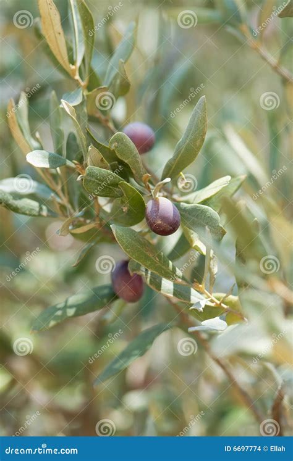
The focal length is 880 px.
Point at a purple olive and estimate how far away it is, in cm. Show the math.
Pixel: (127, 283)
Endpoints: (116, 264), (136, 300)
Size in the image = √((136 - 116)² + (300 - 264)²) = 41 px
Actual size ≈ 2.0 cm
Distance from the camera = focal length × actual size / size in the image = 880 × 2.0 / 41 = 42.9 cm
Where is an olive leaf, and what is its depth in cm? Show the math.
Pixel: (188, 142)
Endpoints: (171, 178), (204, 96)
Size in the image = √((204 - 171)² + (178 - 96)²) = 88 px
Actual size ≈ 3.8 cm
Distance from the camera = focal length × actual size / size in the image = 880 × 3.8 / 88 = 38.0 cm
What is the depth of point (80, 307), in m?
0.42
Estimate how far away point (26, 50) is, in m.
0.59
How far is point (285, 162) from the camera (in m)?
0.53
